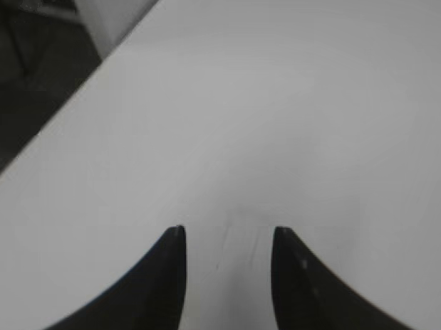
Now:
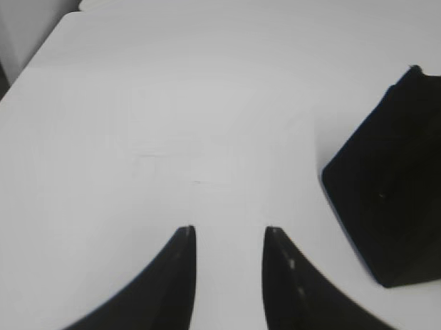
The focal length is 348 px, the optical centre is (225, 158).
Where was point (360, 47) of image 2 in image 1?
out of view
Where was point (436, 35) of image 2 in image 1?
out of view
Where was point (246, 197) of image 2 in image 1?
out of view
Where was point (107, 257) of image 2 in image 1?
out of view
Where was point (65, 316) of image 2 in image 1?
out of view
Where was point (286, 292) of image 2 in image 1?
on the gripper
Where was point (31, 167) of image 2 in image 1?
out of view
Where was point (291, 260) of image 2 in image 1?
on the gripper
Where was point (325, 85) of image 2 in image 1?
out of view
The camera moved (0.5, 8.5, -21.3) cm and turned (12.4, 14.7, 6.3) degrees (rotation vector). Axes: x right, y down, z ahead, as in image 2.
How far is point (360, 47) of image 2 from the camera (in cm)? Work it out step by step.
In image 1: out of view, so can't triangulate
Depth ≈ 58.2 cm
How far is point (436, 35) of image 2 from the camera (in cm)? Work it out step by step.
In image 1: out of view, so can't triangulate
Depth ≈ 63.6 cm
